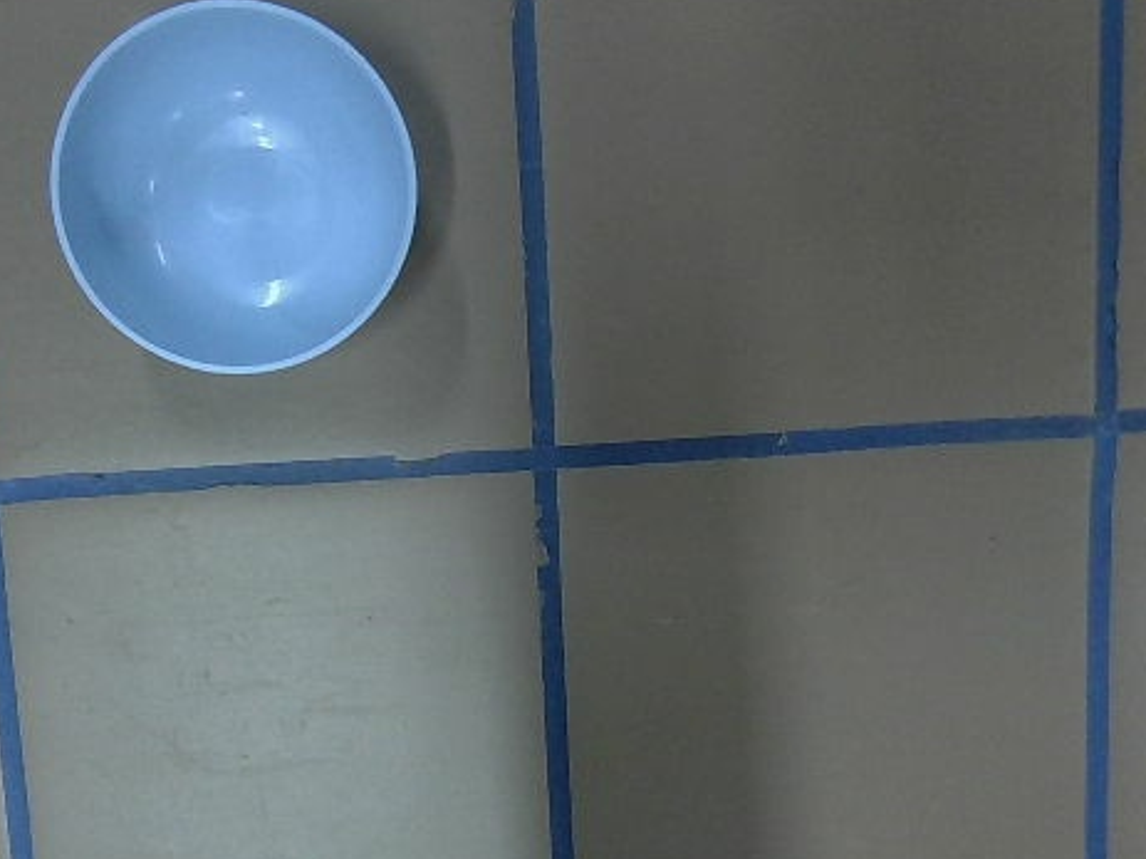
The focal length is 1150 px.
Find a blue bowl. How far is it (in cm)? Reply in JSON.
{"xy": [233, 179], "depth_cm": 46.6}
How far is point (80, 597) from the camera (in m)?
0.501
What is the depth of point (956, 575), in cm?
50.0
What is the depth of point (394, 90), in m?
0.474
